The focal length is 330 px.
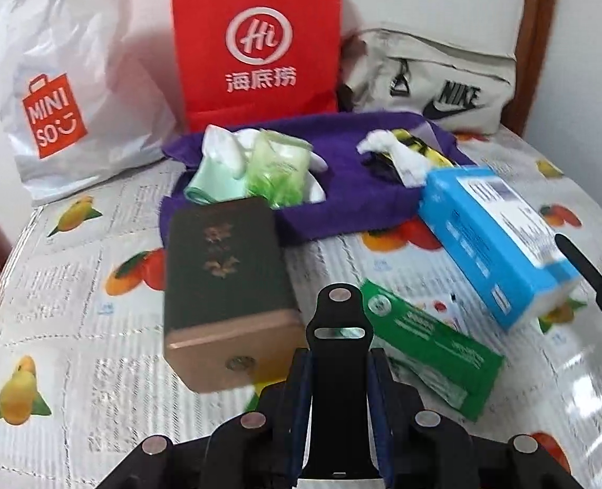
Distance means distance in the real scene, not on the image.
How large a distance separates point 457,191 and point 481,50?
0.399 meters

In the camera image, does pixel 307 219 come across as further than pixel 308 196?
No

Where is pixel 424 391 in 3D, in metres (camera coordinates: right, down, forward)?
(0.080, 0.096, 0.186)

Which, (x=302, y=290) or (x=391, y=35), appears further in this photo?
(x=391, y=35)

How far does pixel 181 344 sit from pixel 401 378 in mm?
140

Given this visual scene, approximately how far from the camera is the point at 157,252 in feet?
0.949

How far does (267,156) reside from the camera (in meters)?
0.287

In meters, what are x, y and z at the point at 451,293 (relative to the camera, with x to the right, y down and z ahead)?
(0.127, 0.040, 0.251)

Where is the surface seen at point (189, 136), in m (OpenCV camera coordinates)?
(-0.148, -0.142, 0.392)

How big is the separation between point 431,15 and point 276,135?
1.618 ft

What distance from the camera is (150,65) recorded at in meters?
0.446

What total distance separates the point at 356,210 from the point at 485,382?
18.0 cm

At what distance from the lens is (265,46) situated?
38.2 cm

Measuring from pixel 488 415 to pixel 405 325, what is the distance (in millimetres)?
91

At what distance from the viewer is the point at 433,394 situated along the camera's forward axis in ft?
0.604

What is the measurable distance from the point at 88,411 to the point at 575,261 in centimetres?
34.1

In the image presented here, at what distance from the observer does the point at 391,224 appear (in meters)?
0.305

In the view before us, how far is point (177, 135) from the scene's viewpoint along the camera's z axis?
450mm

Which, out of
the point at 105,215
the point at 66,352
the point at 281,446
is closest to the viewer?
the point at 281,446

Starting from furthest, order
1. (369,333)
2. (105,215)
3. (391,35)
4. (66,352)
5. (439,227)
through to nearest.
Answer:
(391,35) → (105,215) → (439,227) → (66,352) → (369,333)

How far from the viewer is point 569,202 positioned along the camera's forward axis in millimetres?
367

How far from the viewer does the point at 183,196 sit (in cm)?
29.0

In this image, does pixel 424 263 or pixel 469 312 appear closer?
pixel 469 312
